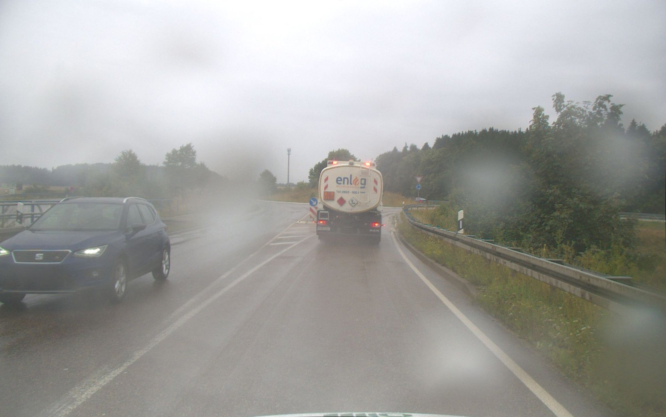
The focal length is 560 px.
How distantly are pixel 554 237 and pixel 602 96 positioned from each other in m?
4.43

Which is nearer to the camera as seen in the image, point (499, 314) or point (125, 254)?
point (499, 314)

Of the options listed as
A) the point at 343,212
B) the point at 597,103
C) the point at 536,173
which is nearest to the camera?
the point at 597,103

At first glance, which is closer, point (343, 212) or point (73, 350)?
point (73, 350)

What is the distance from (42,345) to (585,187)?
1511cm

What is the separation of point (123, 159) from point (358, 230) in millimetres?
62251

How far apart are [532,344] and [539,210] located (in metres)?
13.8

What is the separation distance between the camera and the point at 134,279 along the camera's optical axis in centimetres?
882

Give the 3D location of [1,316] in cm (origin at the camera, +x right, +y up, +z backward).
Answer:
(-477, -151, -794)

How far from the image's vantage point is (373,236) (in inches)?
807

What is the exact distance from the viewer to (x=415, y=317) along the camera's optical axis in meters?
7.81

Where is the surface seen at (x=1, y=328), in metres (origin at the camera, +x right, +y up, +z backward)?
(-4.85, -1.70, -8.07)

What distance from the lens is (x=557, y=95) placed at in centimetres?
1812

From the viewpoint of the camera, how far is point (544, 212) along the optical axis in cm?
1868

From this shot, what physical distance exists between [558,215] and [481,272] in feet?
28.1

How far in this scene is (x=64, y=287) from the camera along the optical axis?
27.2 feet

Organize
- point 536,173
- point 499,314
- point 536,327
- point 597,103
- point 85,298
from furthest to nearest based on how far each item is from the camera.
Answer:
point 536,173
point 597,103
point 85,298
point 499,314
point 536,327

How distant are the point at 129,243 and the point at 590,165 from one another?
13.8 m

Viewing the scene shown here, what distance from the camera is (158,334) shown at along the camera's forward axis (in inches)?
254

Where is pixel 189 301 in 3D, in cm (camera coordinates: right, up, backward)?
(-228, -141, -859)

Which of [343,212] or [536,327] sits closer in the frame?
[536,327]

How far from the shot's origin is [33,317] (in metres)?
8.13

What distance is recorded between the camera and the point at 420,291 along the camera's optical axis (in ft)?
33.7
